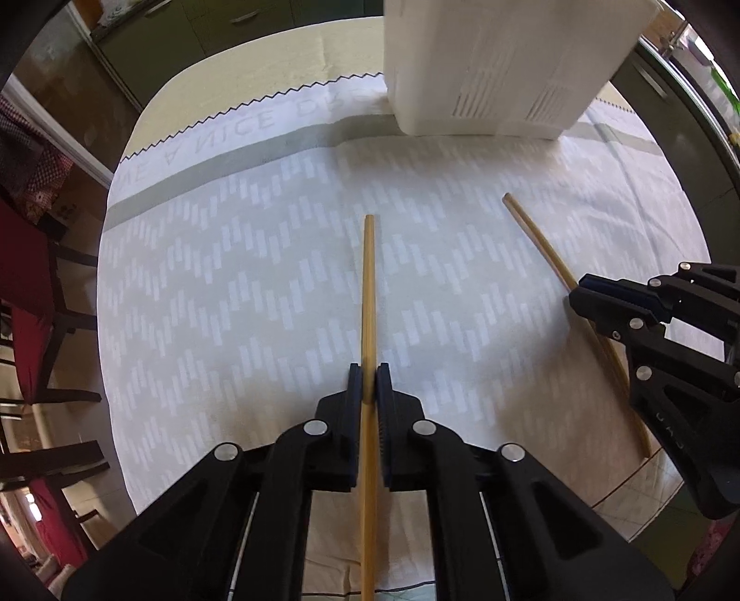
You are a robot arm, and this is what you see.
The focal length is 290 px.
(1) The spot at pixel (149,183) — depth (centimetres)? No need to be exact. Say it as you would aloud.
Solution: sixteen centimetres
(2) Range to the spot at pixel (498,373) (centimetres)? No need to be exact. Say it as you would aloud.
Solution: thirteen centimetres
(3) Where in the image can you see the pale patterned tablecloth?
Solution: (231,278)
(4) Find a light wooden chopstick and give the pixel.
Solution: (369,287)
